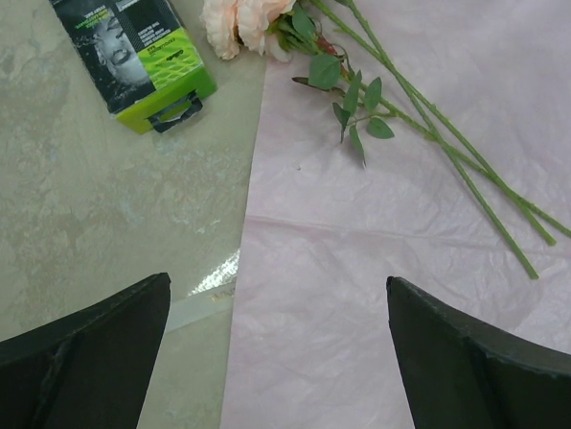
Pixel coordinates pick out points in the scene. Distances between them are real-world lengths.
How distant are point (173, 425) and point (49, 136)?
0.327 m

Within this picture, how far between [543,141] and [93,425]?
435 mm

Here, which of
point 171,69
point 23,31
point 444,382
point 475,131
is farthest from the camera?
point 23,31

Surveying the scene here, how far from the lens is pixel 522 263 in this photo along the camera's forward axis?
14.16 inches

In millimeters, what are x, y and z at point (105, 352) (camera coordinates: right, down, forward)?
(-47, 36, 98)

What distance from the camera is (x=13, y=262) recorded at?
1.295ft

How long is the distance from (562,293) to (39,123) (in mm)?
568

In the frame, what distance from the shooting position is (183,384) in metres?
0.373

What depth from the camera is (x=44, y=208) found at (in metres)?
0.398

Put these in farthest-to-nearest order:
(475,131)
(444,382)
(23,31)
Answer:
(23,31) > (475,131) > (444,382)

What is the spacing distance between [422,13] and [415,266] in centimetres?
26.3

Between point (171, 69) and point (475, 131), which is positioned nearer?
point (171, 69)

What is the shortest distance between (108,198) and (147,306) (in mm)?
306

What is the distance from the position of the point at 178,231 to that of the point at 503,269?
0.330 meters

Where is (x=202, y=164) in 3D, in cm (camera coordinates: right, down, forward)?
(-8.6, -5.1, 39.1)

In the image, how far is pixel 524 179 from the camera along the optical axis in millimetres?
367

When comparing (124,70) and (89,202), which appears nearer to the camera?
(124,70)

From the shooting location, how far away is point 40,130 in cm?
40.5

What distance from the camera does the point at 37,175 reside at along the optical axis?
0.401 m

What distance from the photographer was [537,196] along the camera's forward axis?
0.365 metres

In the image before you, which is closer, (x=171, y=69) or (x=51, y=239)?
(x=171, y=69)

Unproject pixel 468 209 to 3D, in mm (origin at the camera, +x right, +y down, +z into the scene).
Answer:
(185, -5, 369)

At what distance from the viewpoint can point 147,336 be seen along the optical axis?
0.124m
